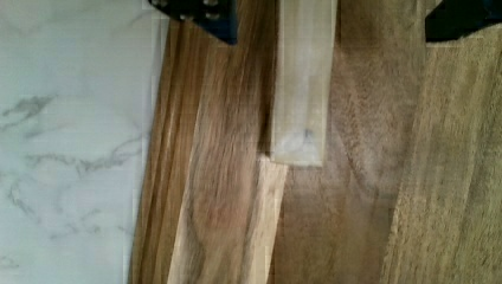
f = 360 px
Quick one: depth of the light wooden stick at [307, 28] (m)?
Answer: around 0.194 meters
